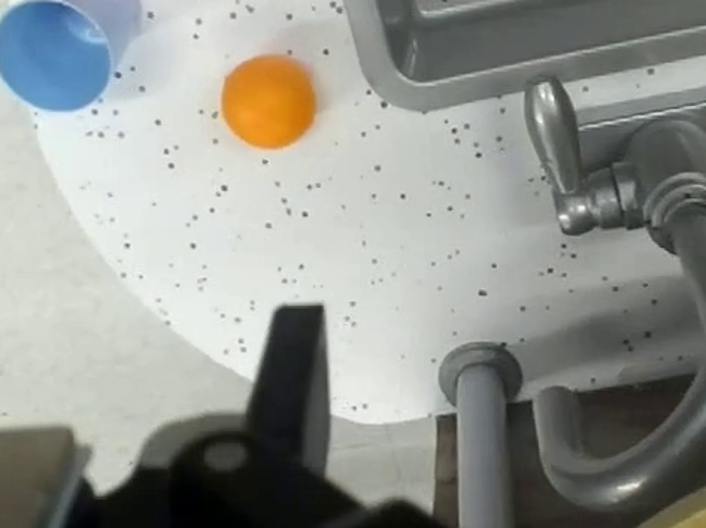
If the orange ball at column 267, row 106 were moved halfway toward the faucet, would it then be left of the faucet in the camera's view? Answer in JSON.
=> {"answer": "yes"}
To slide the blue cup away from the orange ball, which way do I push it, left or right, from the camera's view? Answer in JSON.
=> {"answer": "left"}
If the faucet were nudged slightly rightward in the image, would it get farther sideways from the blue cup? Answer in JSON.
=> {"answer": "yes"}
